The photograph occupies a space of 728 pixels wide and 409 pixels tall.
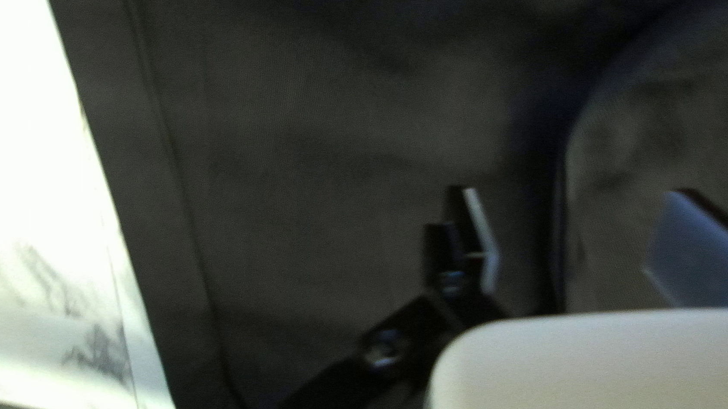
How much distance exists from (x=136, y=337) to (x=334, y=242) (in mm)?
167

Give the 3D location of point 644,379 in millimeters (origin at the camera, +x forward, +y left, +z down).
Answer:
(65, -40, 25)

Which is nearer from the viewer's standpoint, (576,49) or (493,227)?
(576,49)

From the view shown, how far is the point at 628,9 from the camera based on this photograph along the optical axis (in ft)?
0.47

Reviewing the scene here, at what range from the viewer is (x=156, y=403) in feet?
1.16

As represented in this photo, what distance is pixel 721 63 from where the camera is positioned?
5.89 inches

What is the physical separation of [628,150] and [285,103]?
0.425 ft

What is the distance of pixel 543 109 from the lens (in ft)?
0.55

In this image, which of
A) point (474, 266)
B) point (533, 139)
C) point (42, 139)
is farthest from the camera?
point (42, 139)

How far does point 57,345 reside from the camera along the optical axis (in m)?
0.32

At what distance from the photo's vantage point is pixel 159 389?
0.34m

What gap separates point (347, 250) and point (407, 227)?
0.03 m

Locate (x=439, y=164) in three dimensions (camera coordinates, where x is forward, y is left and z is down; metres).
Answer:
(0.187, -0.030, -0.016)

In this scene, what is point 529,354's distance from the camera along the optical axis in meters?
0.07

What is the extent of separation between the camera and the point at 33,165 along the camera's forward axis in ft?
0.70

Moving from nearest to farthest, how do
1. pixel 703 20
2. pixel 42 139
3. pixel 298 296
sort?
pixel 703 20 < pixel 42 139 < pixel 298 296

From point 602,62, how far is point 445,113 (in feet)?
0.18

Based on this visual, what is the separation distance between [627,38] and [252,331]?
0.769ft

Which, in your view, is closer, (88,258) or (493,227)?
(493,227)

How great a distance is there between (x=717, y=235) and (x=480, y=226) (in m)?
0.06

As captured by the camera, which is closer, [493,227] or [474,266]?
[474,266]

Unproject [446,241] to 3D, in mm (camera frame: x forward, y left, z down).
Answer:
(128, -23, 10)

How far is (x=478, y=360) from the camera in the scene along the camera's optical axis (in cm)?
7.0
